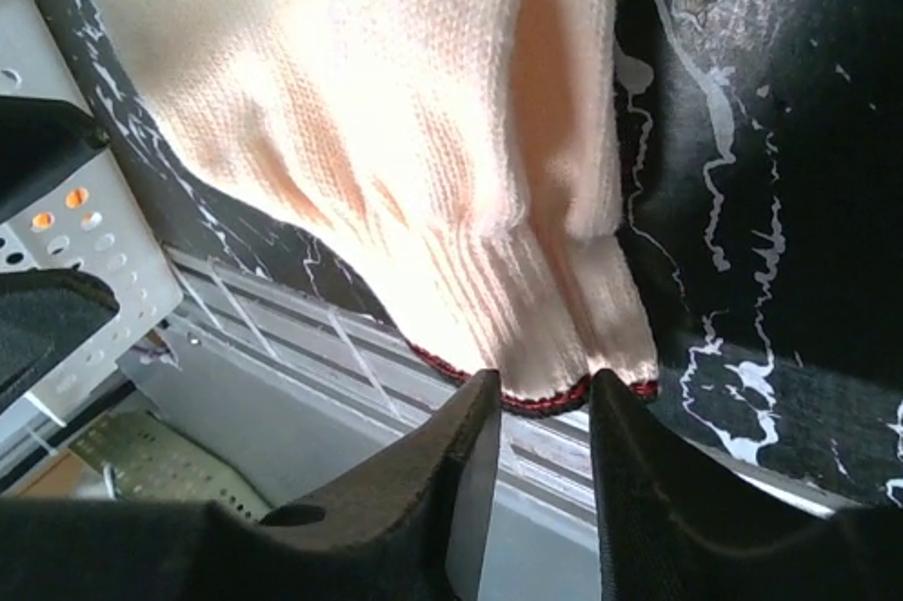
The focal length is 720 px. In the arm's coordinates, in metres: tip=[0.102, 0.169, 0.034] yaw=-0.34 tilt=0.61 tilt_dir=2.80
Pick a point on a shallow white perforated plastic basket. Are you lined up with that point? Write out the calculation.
Shallow white perforated plastic basket: pixel (93, 231)
Spot straight below the gripper: (545, 382)
Error right in the image: about -0.236 m
Error up in the image: about -0.087 m (as if seen from straight overhead; perspective puts the point's pixel above the landing spot)
Image right, in the arm's axes = (cos(yaw), sin(yaw)) = (cos(-0.34), sin(-0.34)) = (0.943, -0.333)
Image up, in the arm's axes = (-sin(yaw), cos(yaw)) = (0.333, 0.943)
Move = error right * image right + error up * image up = -0.236 * (0.943, -0.333) + (-0.087) * (0.333, 0.943) = (-0.252, -0.003) m
Target = tip + move = (0.102, 0.169) + (-0.252, -0.003) = (-0.150, 0.166) m
Length of the move = sqrt((-0.252)^2 + (-0.003)^2) = 0.252 m
Lined up (within 0.02 m)? 0.252 >= 0.02, so no
